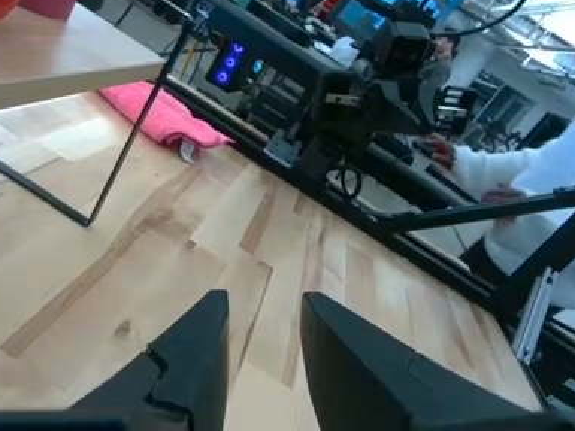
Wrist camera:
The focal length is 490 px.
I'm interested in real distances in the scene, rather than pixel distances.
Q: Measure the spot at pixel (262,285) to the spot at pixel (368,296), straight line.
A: Around 7.1 inches.
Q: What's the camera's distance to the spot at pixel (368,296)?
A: Around 24.0 inches.
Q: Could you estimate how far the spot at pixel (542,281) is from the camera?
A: Around 33.3 inches.
